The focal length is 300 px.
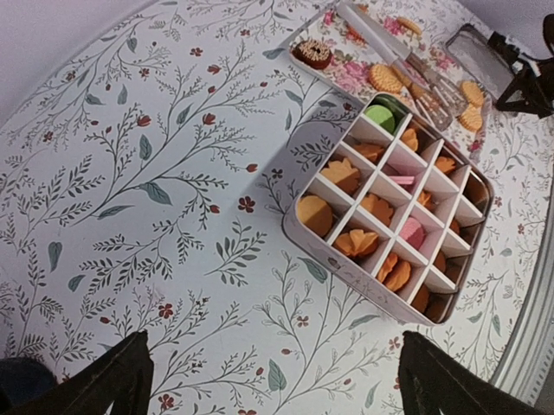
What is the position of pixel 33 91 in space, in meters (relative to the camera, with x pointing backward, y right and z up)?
(-0.290, -0.330, 0.154)

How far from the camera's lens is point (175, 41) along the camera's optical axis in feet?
1.103

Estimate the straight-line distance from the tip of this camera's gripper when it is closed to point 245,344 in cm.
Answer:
17.5

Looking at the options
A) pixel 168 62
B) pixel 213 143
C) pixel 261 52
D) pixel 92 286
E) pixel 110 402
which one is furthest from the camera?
pixel 261 52

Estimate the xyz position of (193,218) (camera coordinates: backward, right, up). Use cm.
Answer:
(-27.5, -7.7, -1.4)

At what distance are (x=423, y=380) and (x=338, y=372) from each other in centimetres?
20.8

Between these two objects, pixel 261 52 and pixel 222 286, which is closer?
pixel 222 286

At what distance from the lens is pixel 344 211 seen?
0.837ft

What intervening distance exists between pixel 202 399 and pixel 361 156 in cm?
27.0

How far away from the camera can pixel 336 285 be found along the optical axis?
275 mm

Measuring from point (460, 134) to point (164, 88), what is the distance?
1.308 feet

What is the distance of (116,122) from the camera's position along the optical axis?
11.51 inches

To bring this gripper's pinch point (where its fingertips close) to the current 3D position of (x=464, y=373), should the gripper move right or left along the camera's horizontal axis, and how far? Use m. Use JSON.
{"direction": "right", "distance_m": 0.052}

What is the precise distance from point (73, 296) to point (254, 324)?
0.181 meters

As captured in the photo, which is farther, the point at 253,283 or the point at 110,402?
the point at 253,283

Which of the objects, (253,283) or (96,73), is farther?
(96,73)

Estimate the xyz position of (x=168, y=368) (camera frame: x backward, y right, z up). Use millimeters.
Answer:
(-231, -98, -152)

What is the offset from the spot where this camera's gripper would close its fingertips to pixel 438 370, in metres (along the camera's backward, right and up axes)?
(0.028, 0.046, 0.004)

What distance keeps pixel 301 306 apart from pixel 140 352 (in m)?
0.200

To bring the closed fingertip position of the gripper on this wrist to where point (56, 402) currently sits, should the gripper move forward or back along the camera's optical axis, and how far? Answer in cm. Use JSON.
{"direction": "back", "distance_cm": 4.7}

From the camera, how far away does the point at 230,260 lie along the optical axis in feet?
0.883

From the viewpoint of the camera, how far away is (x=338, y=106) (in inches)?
13.26

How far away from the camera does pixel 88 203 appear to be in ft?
0.863

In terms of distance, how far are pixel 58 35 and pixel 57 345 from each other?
0.383 meters

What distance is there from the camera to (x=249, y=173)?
0.973 feet

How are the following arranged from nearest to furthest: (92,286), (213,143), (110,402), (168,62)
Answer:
(110,402)
(92,286)
(213,143)
(168,62)

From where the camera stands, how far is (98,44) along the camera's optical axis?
32.2cm
